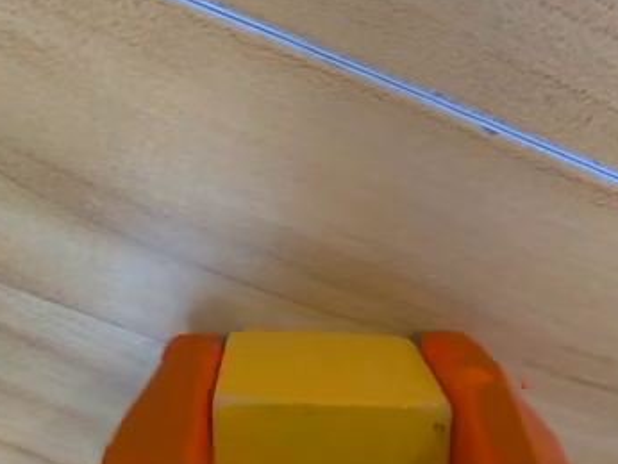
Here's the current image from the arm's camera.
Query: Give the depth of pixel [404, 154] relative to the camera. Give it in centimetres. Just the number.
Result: 14.3
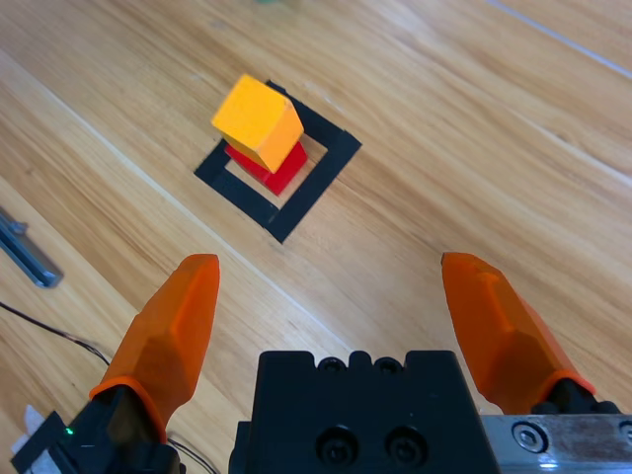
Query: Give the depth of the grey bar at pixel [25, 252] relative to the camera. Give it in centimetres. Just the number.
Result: 33.2
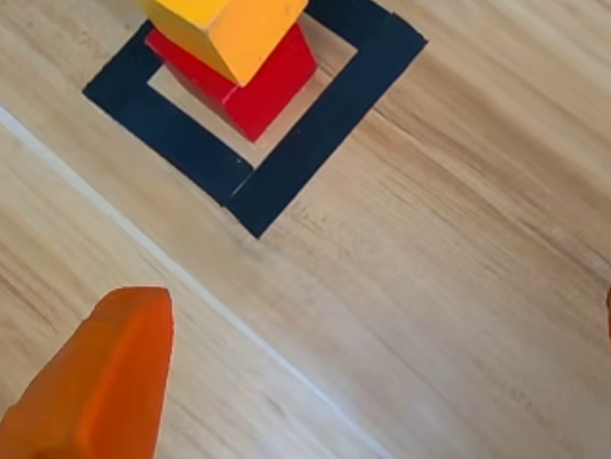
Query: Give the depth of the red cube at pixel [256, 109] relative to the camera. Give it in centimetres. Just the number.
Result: 29.0
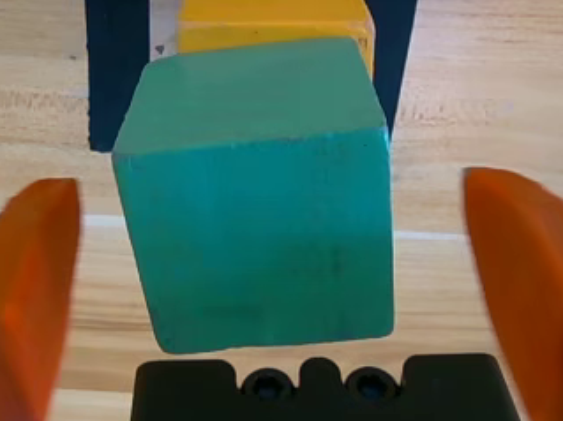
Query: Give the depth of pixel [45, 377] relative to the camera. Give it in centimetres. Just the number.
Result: 11.0
